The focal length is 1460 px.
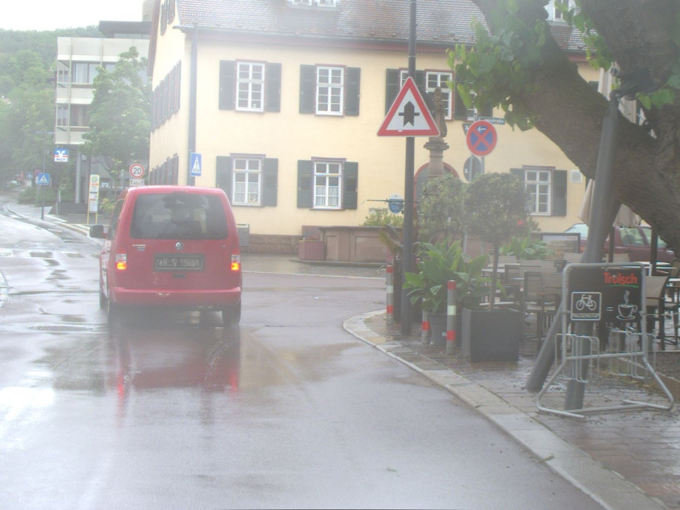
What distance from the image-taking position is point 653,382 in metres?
11.0

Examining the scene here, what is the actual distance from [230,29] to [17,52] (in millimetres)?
12142

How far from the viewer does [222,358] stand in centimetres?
1842

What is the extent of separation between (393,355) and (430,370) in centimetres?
176

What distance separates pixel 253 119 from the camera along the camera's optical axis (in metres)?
47.0

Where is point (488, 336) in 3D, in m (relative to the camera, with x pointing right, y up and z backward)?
(1.49, -0.81, -14.63)

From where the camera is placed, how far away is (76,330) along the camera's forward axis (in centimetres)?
1807

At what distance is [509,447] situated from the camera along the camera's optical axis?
978 centimetres

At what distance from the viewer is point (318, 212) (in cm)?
4744

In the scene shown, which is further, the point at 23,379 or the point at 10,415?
the point at 23,379

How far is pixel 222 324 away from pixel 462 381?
21.4 ft

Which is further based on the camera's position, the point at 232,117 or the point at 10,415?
the point at 232,117

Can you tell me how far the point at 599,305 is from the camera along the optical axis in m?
10.9

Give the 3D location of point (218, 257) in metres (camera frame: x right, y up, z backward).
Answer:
(-1.53, -0.04, -18.22)

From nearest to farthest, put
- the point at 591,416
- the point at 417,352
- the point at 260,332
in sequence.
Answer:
the point at 591,416, the point at 417,352, the point at 260,332

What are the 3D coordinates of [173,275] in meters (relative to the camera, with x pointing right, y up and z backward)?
(-2.08, -0.25, -18.14)

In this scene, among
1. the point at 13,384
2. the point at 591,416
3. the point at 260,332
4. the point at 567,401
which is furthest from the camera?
the point at 260,332

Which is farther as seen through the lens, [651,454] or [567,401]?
[567,401]

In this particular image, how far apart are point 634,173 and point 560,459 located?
2.98m

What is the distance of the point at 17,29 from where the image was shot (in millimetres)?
35198

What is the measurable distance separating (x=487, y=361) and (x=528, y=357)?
0.42m

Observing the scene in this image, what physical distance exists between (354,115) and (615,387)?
3563 centimetres

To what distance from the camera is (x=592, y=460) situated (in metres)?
9.16
